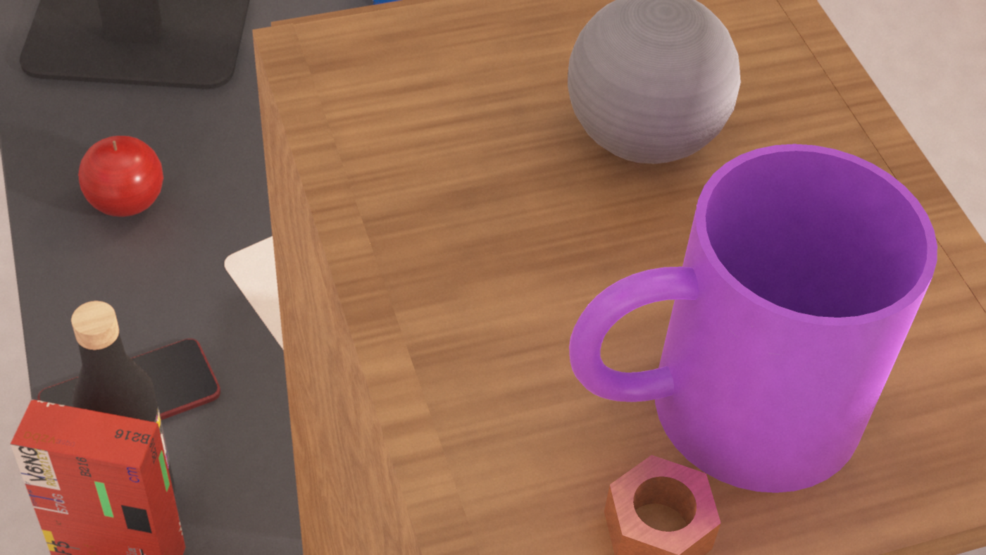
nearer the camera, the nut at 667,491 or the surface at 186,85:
The nut at 667,491.
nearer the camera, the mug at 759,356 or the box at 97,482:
The mug.
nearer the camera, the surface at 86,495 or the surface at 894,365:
The surface at 894,365.
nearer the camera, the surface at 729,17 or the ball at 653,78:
The ball at 653,78.
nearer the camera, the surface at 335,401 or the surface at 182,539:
The surface at 335,401.
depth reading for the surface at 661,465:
0.48 metres.
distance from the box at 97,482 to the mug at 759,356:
0.71 metres.
